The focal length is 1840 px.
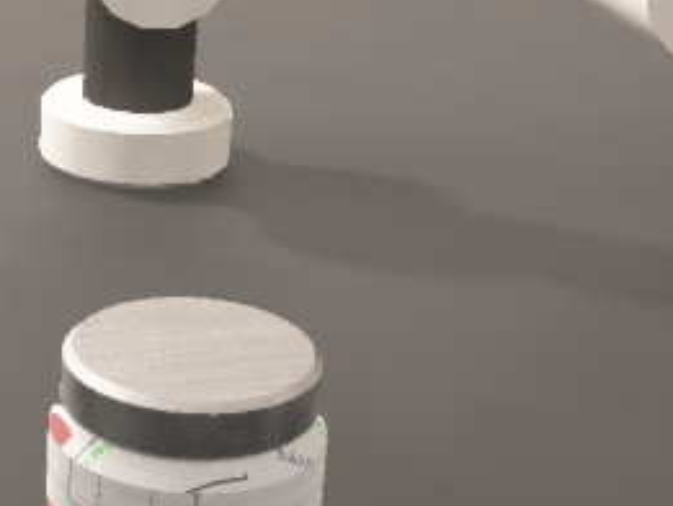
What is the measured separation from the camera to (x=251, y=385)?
400mm

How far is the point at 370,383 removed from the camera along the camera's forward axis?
752mm

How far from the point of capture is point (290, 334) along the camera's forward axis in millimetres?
427

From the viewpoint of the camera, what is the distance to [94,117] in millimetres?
932

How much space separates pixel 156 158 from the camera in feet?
3.062

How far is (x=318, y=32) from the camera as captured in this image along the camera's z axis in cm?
125.9

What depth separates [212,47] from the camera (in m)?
1.201
